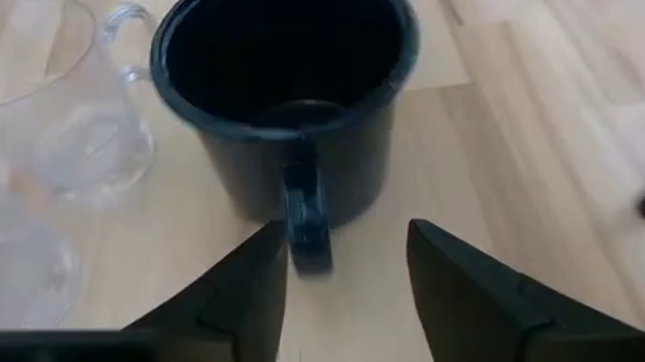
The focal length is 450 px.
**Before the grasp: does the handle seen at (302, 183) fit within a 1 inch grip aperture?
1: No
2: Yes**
2

